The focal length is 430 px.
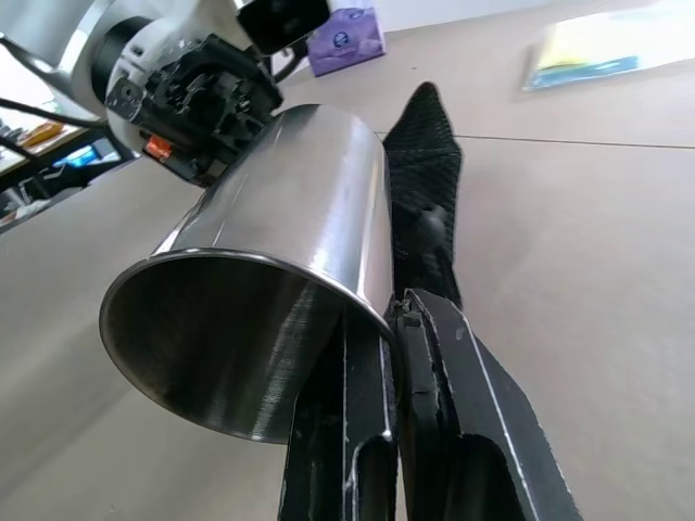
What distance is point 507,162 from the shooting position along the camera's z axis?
0.262 metres

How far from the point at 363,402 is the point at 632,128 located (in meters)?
0.265

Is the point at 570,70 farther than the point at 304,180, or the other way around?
the point at 570,70

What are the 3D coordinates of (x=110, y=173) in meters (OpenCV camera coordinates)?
(-0.333, -0.126, 0.608)

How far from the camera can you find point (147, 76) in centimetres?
17.7

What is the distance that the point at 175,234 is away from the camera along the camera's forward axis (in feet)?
0.256

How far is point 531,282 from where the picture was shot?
7.15 inches

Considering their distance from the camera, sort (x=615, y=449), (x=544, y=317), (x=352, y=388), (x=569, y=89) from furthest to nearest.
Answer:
(x=569, y=89)
(x=544, y=317)
(x=615, y=449)
(x=352, y=388)

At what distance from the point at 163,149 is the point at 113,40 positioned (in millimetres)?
60

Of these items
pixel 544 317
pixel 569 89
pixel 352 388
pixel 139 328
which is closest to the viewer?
pixel 352 388

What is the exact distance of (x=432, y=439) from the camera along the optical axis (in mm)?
61

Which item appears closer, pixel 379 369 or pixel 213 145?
pixel 379 369

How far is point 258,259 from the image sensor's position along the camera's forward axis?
0.069 metres

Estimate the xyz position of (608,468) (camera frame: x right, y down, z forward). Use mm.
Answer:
(72, 57, 116)

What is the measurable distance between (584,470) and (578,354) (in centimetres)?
4.2

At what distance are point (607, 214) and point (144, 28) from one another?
22.3cm

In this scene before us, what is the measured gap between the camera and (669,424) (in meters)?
0.119

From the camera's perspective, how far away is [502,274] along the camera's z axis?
19.1cm

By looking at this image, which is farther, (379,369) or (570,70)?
(570,70)

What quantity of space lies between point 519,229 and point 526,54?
28.7 cm

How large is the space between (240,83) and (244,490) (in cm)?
16.3

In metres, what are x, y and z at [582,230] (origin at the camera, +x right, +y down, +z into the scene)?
(0.110, -0.014, 0.195)

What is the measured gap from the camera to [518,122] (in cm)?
30.0
